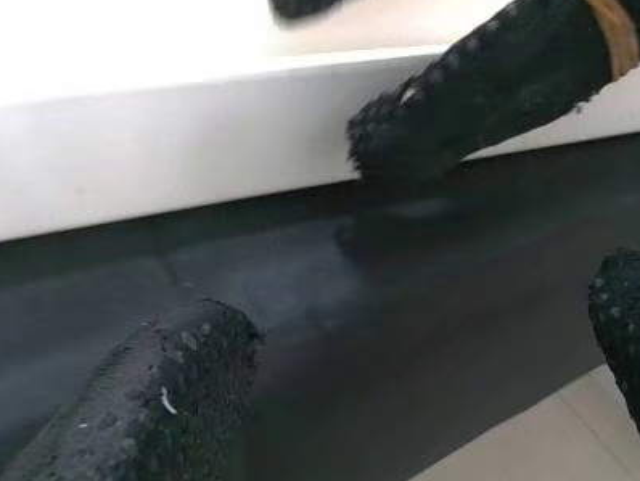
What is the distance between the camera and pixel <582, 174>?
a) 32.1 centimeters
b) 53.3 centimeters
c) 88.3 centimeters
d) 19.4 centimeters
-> d
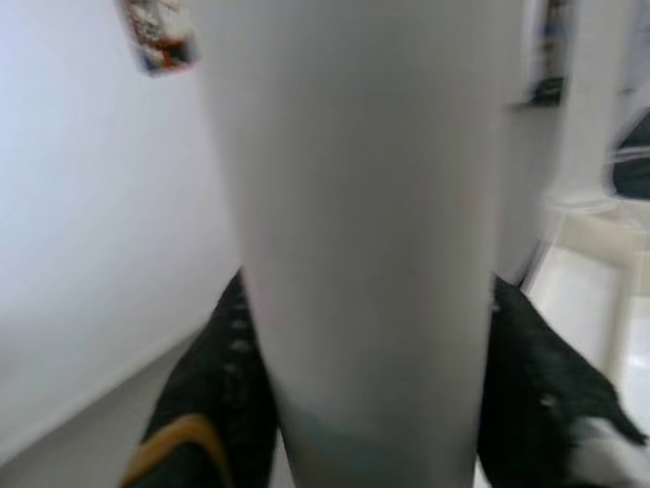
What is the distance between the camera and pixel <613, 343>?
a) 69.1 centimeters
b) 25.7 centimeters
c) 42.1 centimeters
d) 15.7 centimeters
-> b
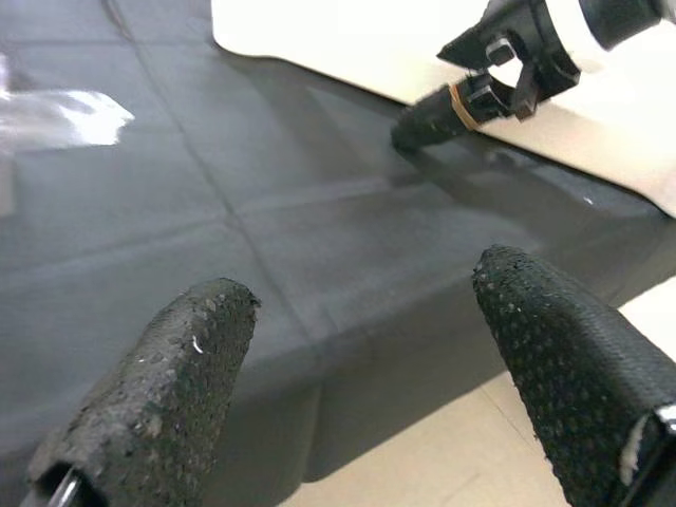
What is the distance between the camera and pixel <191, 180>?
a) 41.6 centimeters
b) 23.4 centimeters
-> b
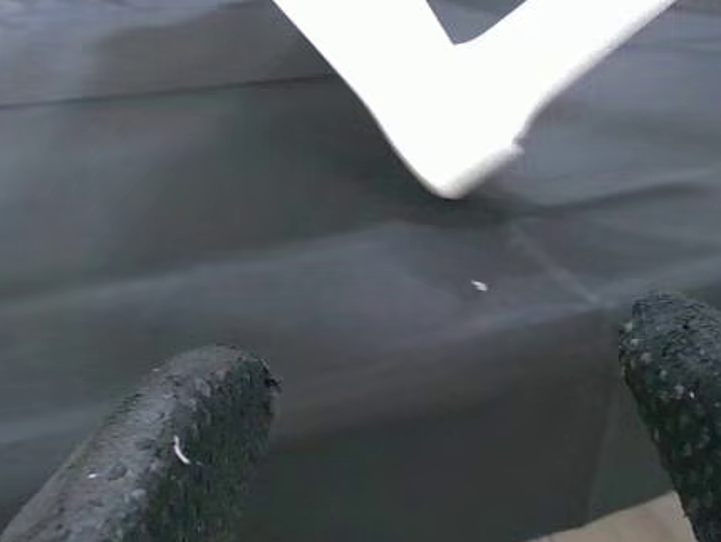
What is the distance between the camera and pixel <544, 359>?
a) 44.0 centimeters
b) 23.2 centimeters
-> b
